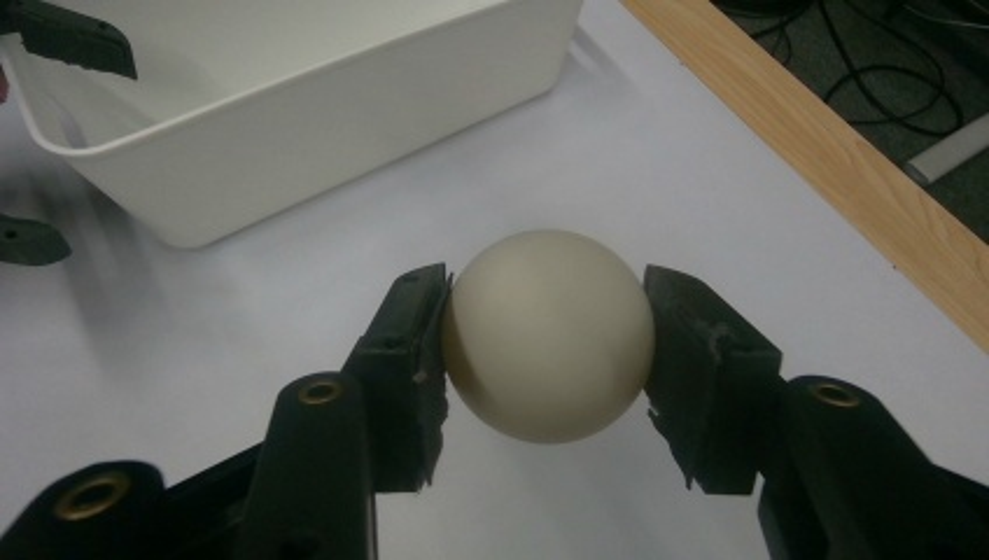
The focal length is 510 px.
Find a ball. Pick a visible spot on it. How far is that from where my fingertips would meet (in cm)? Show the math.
Where the fingertips would meet: at (533, 309), depth ≈ 11.2 cm
Ball: at (549, 339), depth ≈ 8.4 cm
Forward = object depth − fingertip depth = 8.4 − 11.2 = -2.8 cm
Right of the fingertips ≈ 0.0 cm
Down from the fingertips ≈ 0.3 cm
Straight-line distance = √(forward² + right² + down²) = √((-2.8)² + 0.0² + 0.3²) = 2.8 cm
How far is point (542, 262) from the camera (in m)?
0.090
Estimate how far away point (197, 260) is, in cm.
27.8
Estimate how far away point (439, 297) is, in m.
0.095
